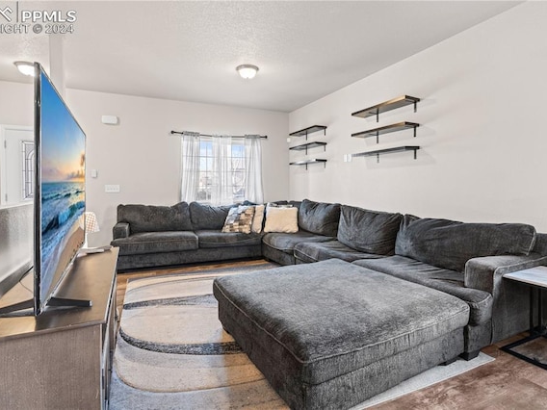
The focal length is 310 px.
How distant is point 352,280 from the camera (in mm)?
2114

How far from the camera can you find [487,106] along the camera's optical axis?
2.74 meters

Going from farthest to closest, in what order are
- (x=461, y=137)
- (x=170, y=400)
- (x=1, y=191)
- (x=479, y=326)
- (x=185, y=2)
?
(x=1, y=191) > (x=461, y=137) > (x=185, y=2) > (x=479, y=326) > (x=170, y=400)

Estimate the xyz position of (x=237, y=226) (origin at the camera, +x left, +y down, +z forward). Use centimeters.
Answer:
(53, 32, 447)

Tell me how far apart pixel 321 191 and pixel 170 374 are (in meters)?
3.70

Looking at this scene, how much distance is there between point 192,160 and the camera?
16.5 feet

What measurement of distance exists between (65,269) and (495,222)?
317cm

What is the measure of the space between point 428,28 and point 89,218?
4133mm

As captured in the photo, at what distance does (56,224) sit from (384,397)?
1754mm

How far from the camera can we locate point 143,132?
4.75 metres

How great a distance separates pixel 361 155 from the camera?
4070mm

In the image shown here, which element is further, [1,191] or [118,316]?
[1,191]

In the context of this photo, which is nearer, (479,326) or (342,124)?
(479,326)

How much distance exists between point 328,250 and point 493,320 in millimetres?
1512

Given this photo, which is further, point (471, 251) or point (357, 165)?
point (357, 165)

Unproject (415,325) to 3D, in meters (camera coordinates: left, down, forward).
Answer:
(-0.73, 0.62, 1.61)

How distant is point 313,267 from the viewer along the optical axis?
96.9 inches

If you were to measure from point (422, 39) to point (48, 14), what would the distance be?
330 centimetres

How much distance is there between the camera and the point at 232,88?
14.2 feet

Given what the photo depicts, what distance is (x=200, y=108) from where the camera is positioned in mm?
5109

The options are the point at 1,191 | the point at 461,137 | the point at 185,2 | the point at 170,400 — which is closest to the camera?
the point at 170,400

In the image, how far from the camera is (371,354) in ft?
4.79

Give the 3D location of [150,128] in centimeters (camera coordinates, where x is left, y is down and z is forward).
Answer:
(194, -121, 480)
